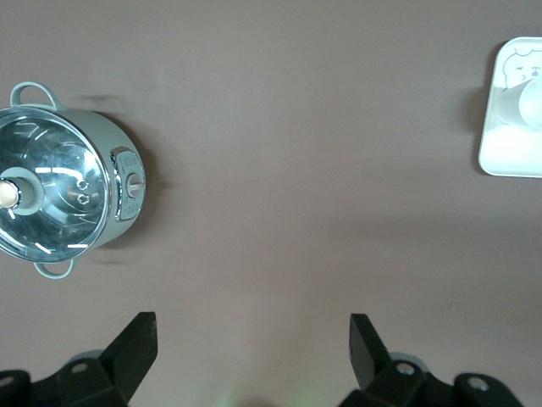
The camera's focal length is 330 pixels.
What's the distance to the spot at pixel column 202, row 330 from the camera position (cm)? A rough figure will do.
68 centimetres

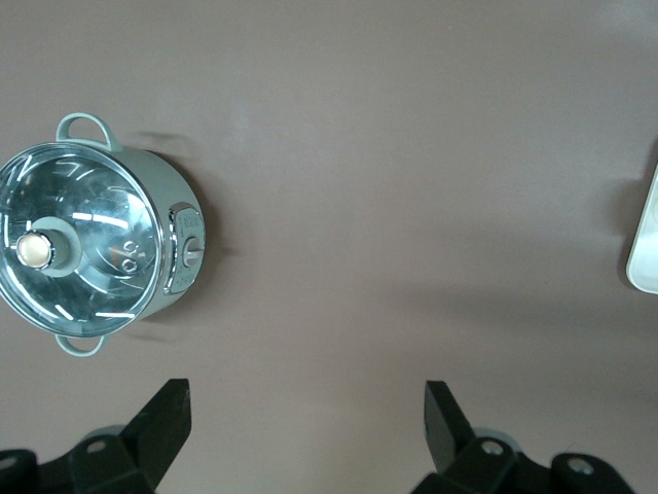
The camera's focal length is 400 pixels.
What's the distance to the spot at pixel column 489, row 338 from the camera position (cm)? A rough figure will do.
58 centimetres

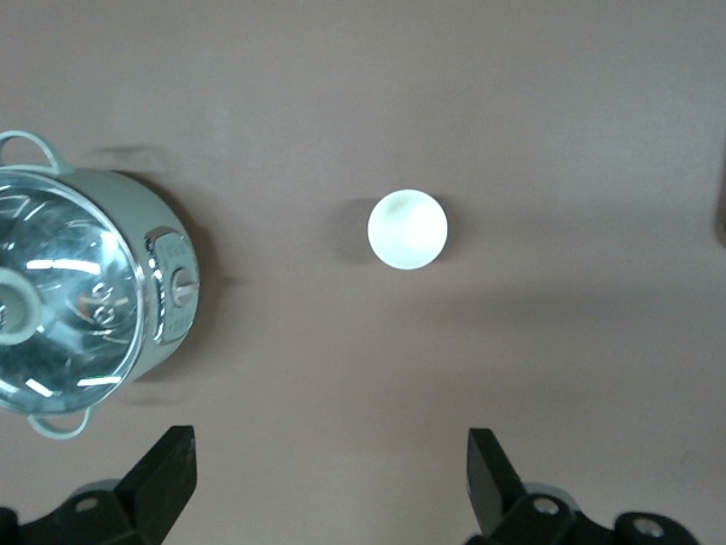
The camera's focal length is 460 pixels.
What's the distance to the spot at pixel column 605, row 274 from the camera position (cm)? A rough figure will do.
53 centimetres

